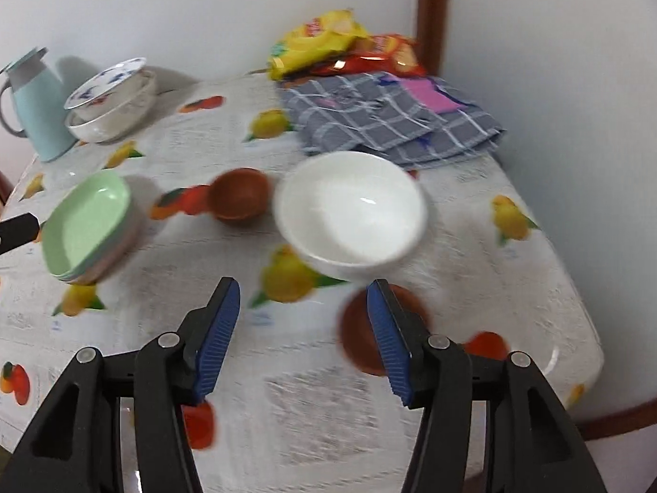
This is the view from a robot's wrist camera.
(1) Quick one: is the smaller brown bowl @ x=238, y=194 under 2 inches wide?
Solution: nope
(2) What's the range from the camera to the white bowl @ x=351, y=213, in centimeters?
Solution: ~28.2 centimeters
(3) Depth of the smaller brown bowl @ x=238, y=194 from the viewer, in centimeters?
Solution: ~31.5 centimeters
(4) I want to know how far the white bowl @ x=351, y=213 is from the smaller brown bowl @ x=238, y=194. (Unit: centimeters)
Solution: ~12.4 centimeters
